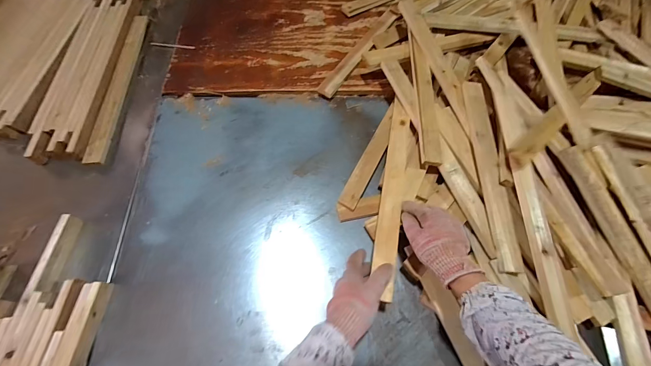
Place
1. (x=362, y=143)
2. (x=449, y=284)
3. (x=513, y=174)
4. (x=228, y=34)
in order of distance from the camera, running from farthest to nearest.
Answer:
1. (x=228, y=34)
2. (x=362, y=143)
3. (x=513, y=174)
4. (x=449, y=284)

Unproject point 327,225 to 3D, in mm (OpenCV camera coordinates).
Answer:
(4, 89, 605)

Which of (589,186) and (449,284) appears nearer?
(449,284)

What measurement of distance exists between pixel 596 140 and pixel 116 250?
3.267ft

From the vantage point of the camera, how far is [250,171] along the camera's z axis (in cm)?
63.7

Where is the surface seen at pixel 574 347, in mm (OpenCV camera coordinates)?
(273, 181, 318)

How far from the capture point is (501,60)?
2.509 ft

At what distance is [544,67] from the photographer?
0.66m

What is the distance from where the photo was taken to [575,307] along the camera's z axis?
1.696ft

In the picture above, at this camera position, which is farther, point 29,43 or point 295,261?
point 29,43

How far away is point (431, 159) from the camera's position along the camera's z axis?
0.57 metres

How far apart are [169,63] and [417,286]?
801 mm

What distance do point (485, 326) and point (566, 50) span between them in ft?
2.74

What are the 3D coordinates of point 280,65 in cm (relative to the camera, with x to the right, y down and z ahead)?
(-12.1, -31.4, 75.7)

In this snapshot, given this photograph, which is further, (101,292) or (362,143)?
(362,143)

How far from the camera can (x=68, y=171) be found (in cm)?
58.8

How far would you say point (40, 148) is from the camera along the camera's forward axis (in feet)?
1.91

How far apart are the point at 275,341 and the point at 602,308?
1.915 feet

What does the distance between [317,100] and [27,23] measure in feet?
2.62

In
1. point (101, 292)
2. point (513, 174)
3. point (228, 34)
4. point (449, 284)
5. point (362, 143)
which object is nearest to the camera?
point (449, 284)

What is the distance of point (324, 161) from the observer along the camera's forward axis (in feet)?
2.19

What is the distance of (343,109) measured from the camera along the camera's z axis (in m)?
0.73

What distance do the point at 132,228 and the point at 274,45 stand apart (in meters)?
0.58
